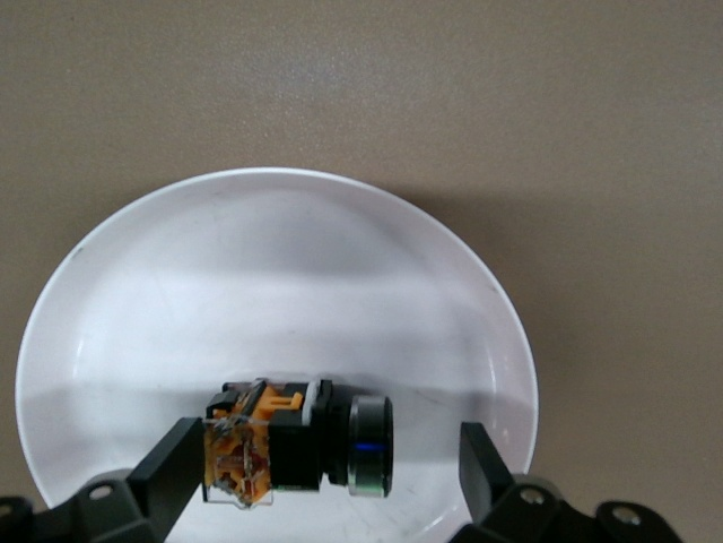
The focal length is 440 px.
Q: Estimate the distance from the camera to the white dish at pixel (272, 284). Reply in plain English. Don't guess: give "none" if it isn't shown.
A: Looks like 6.4 in.
Q: Is point (377, 34) more distant from the camera than 10 in? Answer yes or no.
A: no
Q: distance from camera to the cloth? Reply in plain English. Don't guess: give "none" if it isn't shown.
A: none
Q: Any orange switch in view? Answer yes or no.
A: yes
Q: Are the camera and point (175, 284) less than 4 in apart? Answer yes or no.
A: no
